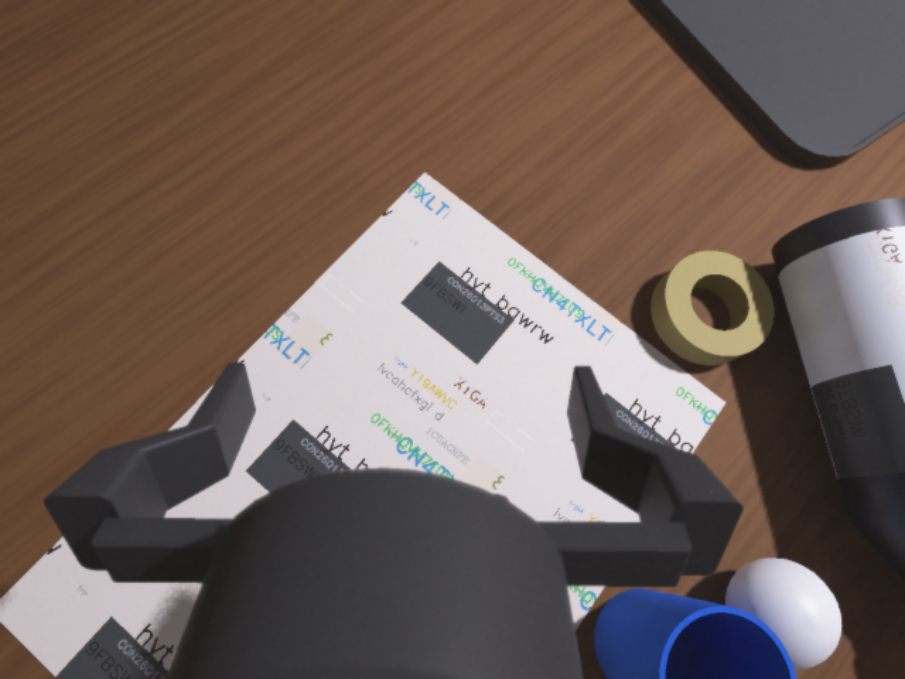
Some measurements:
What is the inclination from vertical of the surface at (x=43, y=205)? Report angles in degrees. 90 deg.
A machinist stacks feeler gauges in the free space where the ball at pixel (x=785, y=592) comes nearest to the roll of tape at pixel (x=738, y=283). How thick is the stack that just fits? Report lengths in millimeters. 97 millimeters.
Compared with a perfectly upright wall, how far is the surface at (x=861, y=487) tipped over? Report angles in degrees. 2 deg.
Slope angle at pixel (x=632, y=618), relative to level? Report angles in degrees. 89 deg.
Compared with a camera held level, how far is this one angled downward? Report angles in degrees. 72 deg.
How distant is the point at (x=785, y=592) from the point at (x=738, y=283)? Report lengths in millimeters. 153 millimeters.
